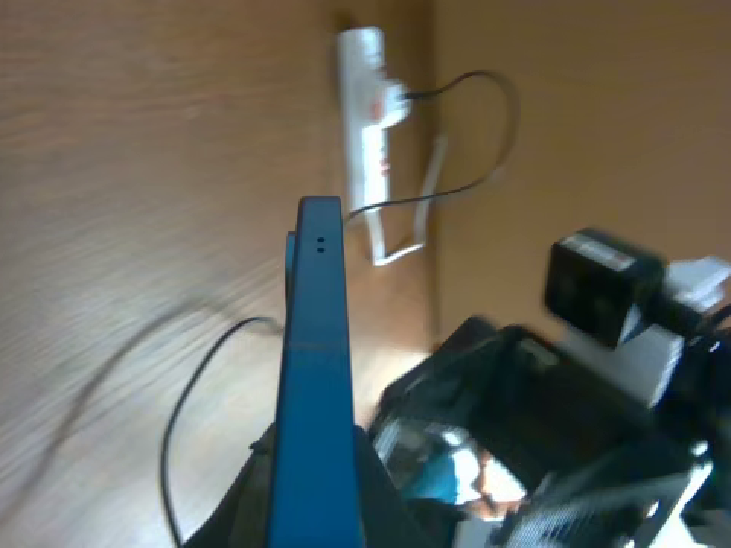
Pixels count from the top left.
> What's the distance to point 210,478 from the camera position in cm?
39.6cm or so.
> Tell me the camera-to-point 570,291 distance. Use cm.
23.7cm or so.
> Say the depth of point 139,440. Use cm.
Somewhere near 31.9cm.
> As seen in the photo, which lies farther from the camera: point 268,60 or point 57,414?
Point 268,60, by depth.
